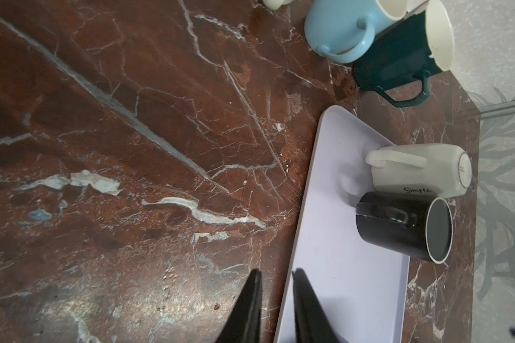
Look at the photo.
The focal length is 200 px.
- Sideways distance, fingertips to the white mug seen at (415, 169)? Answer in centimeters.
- Right by 19.9 cm.
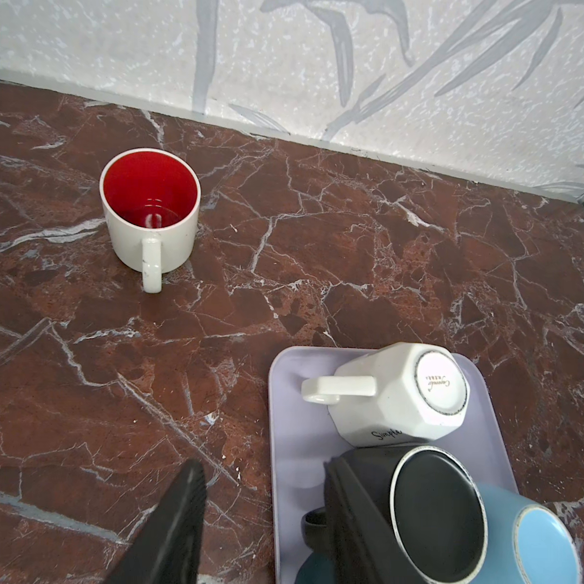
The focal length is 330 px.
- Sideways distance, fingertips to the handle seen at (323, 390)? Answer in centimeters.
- Right by 5.3 cm.
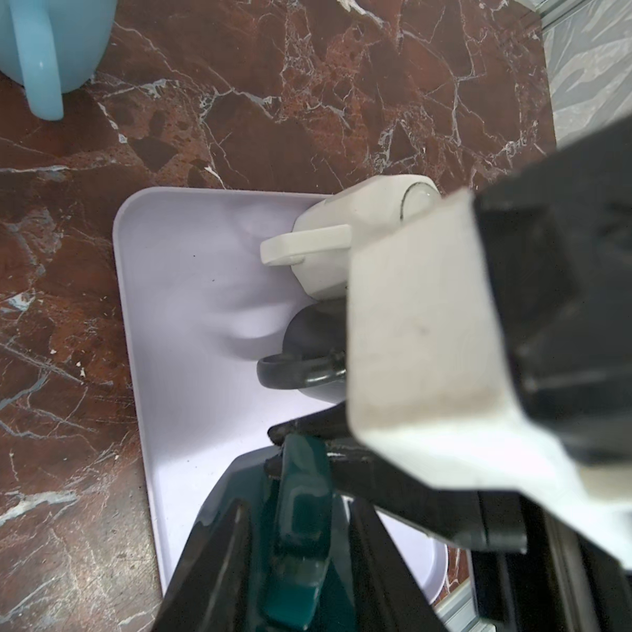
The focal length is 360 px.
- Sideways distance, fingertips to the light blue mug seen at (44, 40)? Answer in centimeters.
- Left by 10.5 cm.
